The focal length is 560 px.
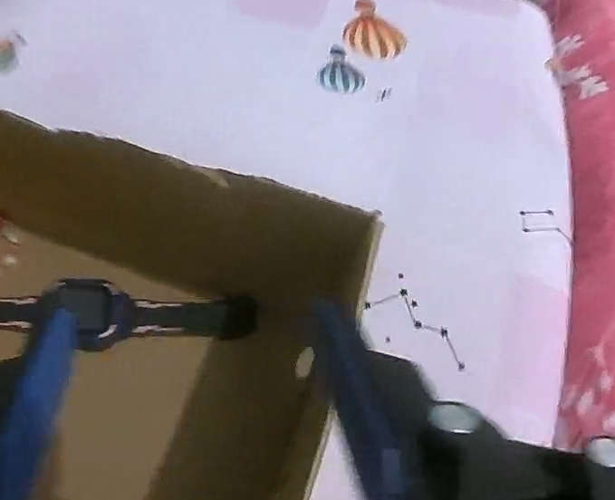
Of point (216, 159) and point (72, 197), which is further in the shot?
point (216, 159)

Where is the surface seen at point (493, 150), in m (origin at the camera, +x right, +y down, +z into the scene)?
(0.151, -0.074, 0.426)

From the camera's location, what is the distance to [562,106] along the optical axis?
0.471m

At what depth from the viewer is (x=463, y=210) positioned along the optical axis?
0.389 m

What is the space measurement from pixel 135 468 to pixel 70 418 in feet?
0.150

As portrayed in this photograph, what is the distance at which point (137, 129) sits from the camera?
395 mm

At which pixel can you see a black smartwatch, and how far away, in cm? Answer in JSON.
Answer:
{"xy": [95, 300], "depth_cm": 30.1}

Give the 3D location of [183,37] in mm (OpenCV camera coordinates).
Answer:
(-107, -189, 462)

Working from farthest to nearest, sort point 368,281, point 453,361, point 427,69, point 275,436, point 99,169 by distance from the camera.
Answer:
1. point 427,69
2. point 453,361
3. point 275,436
4. point 99,169
5. point 368,281

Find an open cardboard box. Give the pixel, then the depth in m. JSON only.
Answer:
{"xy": [141, 177], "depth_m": 0.258}

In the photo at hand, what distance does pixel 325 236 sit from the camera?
259 millimetres

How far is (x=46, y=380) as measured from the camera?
0.306 ft

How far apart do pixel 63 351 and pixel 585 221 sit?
398mm

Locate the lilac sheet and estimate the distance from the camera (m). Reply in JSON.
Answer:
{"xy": [240, 50], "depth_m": 0.462}

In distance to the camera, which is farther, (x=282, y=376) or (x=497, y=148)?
(x=497, y=148)

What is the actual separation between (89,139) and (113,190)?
0.116 ft

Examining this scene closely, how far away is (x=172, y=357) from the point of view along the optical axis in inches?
12.06

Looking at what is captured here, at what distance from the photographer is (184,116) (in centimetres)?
40.9

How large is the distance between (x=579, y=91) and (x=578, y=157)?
8.5 centimetres

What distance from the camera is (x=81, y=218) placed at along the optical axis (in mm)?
301
